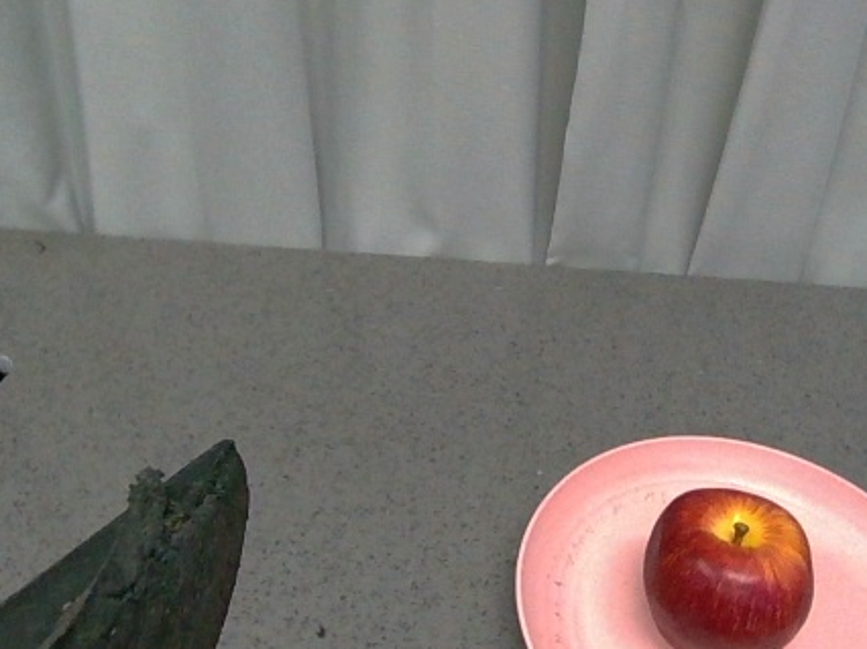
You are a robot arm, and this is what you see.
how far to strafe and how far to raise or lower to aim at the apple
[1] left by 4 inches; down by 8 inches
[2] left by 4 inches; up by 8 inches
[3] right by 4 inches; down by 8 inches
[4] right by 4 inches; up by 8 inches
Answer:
3
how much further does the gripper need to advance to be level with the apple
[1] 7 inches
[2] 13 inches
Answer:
1
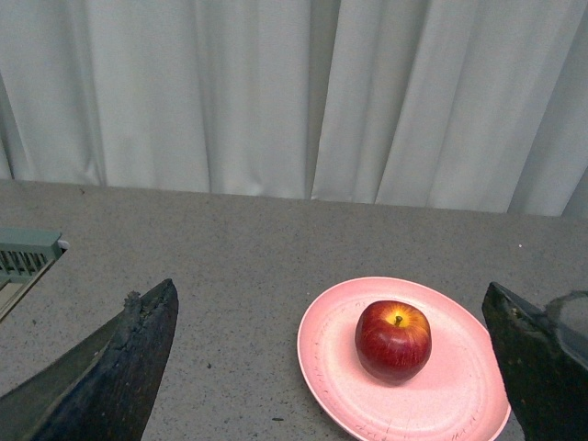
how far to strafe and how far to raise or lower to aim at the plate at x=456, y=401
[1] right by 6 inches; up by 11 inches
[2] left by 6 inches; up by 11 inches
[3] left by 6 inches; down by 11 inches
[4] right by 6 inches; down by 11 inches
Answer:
4
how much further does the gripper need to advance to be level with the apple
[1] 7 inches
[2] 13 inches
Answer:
1
